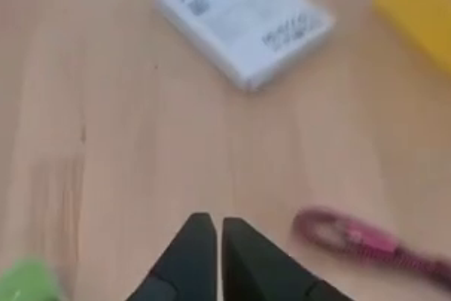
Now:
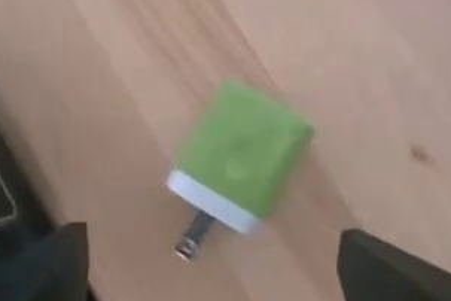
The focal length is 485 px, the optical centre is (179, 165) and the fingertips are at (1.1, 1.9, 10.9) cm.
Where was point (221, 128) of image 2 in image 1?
[15, 278]
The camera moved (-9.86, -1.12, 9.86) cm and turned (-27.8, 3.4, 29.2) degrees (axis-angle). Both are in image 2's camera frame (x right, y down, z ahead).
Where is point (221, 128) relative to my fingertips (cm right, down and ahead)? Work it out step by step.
Same point in image 1: (15, 278)
Lens distortion: small
Corrected for the turn = (15, 278) rotated by (27.8, -3.4, -29.2) degrees = (6, 122)
Parallax in x = 6 - 221 = -215 px
Pixels from centre = 6 - 179 = -173 px
Depth = (focal length * move right - pixels from centre * move ahead) / parallax = (485 * (-9.86) - (-173) * 9.86) / (-215) = (-4782.1 - (-1705.78)) / (-215) = -3076.32 / (-215) = 14.3 cm
Right of the camera = (x - centre x) * depth / focal length = (221 - 179) * 14.3 / 485 = 1.2 cm
Down from the camera = (y - centre y) * depth / focal length = (128 - 165) * 14.3 / 485 = -1.1 cm
From the fingertips = (right, down, depth) - fingertips = (1.2, -1.1, 14.3) - (1.1, 1.9, 10.9) = (0.1, -3.0, 3.4) cm
Would the fingertips close on that exact spot? no
